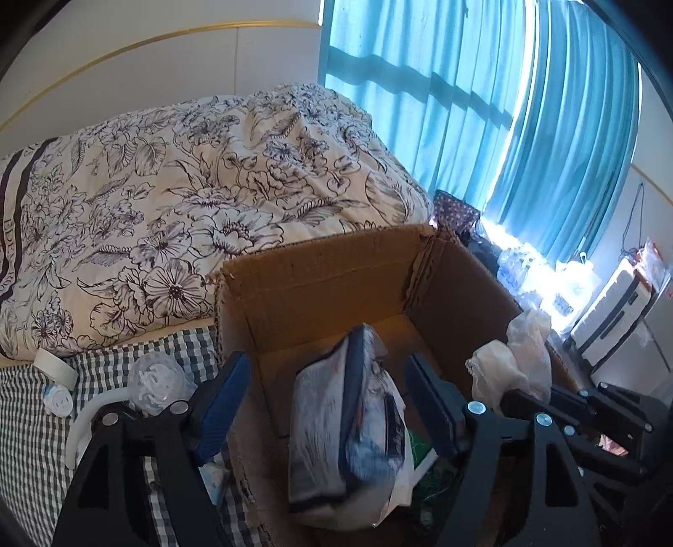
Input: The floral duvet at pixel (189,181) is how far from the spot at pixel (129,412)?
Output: 378 mm
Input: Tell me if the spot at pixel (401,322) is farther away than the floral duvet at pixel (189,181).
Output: no
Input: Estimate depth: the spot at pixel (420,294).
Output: 296 mm
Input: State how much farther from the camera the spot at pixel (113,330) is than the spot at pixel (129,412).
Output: 61 mm
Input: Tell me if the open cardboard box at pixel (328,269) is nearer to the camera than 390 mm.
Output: yes
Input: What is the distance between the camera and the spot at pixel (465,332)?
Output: 239 mm
